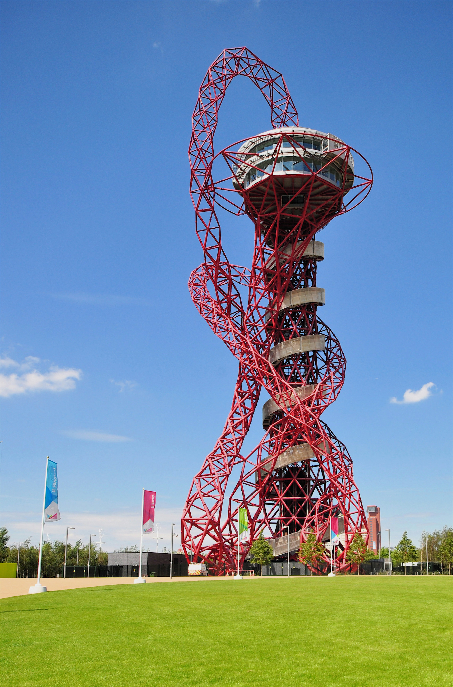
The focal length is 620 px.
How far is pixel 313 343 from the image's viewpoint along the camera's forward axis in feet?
172

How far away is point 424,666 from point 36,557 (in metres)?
74.7

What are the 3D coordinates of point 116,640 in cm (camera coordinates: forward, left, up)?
(1241, 222, -598)

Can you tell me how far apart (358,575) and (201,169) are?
32.7 metres

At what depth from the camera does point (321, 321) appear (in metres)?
55.1

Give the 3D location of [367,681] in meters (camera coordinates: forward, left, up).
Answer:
(9.09, -2.09, -4.99)

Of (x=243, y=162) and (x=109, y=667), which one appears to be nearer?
(x=109, y=667)

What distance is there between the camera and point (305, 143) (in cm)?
4888

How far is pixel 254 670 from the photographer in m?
9.77

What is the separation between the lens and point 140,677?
9.49m

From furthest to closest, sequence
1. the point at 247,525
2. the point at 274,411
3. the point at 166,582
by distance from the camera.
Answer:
the point at 274,411, the point at 247,525, the point at 166,582

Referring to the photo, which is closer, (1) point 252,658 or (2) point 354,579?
(1) point 252,658

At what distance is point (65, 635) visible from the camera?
13.1 meters

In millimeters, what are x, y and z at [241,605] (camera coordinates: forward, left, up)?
(18141, -446, -7728)

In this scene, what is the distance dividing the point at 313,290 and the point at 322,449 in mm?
14055

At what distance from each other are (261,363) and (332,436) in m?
8.48

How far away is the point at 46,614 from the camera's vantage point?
55.5ft

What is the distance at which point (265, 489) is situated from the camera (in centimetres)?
5366

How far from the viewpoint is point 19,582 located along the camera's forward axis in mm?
36875

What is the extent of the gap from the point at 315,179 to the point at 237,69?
13.6 metres

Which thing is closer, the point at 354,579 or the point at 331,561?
the point at 354,579

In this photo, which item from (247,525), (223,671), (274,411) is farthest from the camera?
(274,411)

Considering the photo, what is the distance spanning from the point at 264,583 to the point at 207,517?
773 inches
